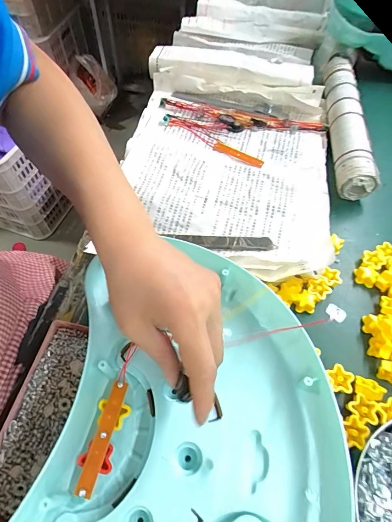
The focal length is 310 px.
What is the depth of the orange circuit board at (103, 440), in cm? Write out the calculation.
Opposite edges: (123, 383), (82, 497)
Actual span ≈ 9.5 cm
Span in the image = √((123 - 82)² + (497 - 383)²) = 121 px
Distance = focal length × actual span / span in the image = 310 × 9.5 / 121 = 24.3 cm
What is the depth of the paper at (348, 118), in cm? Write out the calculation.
Opposite edges: (339, 55), (359, 199)
Actual span ≈ 23.3 cm
Span in the image = √((359 - 339)² + (199 - 55)²) = 145 px
Distance = focal length × actual span / span in the image = 310 × 23.3 / 145 = 49.8 cm
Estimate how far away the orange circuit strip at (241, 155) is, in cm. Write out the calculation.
Opposite edges: (214, 144), (262, 166)
Actual span ≈ 7.9 cm
Span in the image = √((262 - 214)² + (166 - 144)²) = 53 px
Distance = focal length × actual span / span in the image = 310 × 7.9 / 53 = 46.2 cm
